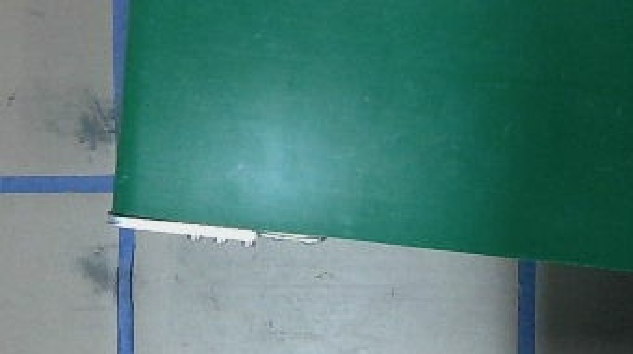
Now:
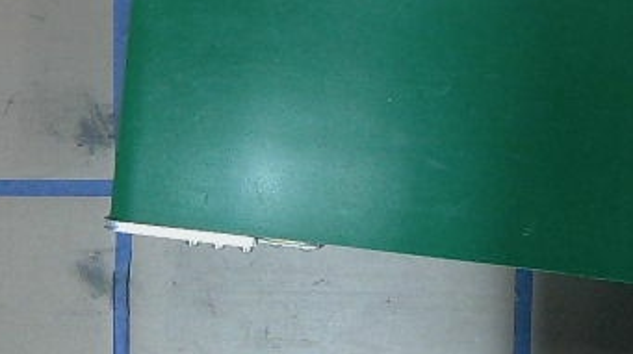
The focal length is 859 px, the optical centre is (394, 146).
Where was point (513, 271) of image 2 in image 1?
[513, 262]
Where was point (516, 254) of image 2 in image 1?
[519, 245]
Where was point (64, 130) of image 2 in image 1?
[64, 126]
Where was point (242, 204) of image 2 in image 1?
[243, 198]
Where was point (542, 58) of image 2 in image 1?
[543, 48]
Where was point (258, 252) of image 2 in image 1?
[261, 246]
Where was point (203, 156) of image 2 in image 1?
[204, 150]
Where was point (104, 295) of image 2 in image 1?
[108, 291]
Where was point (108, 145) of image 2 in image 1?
[109, 140]
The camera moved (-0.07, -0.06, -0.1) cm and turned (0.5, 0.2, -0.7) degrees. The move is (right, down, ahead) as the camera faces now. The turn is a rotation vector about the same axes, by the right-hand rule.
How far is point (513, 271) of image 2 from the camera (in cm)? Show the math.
Match in image 1: (513, 262)
Lens distortion: small
Corrected for the turn = (513, 262) rotated by (-0.5, -0.2, 0.7) degrees = (509, 271)
Parallax in x = 509 - 513 = -4 px, too small to triangulate
Depth ≈ 50.3 cm
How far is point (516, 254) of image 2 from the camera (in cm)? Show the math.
Match in image 1: (519, 245)
Lens distortion: small
Corrected for the turn = (519, 245) rotated by (-0.5, -0.2, 0.7) degrees = (515, 254)
Parallax in x = 515 - 516 = -1 px, too small to triangulate
Depth ≈ 43.4 cm
